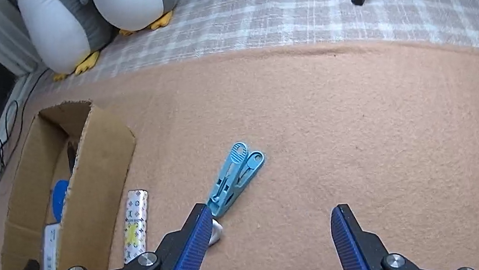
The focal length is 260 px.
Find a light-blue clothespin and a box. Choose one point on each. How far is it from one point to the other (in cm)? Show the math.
Light-blue clothespin: pixel (240, 168), depth ~ 17.0 cm
Box: pixel (102, 141), depth ~ 18.7 cm
Difference in the image plane ~ 12.4 cm
Depth difference = 18.7 - 17.0 = 1.7 cm
Straight-line distance = sqrt(difference in the image plane**2 + depth difference**2) = sqrt(12.4**2 + 1.7**2) = 12.5 cm
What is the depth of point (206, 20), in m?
0.286
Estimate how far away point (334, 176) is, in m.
0.172
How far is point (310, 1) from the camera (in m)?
0.252
